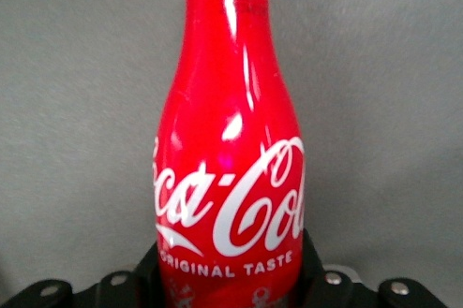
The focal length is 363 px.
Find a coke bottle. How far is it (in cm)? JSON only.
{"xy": [230, 169], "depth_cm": 9.9}
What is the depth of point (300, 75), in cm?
16.1
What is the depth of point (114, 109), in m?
0.167
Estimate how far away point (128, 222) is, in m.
0.171
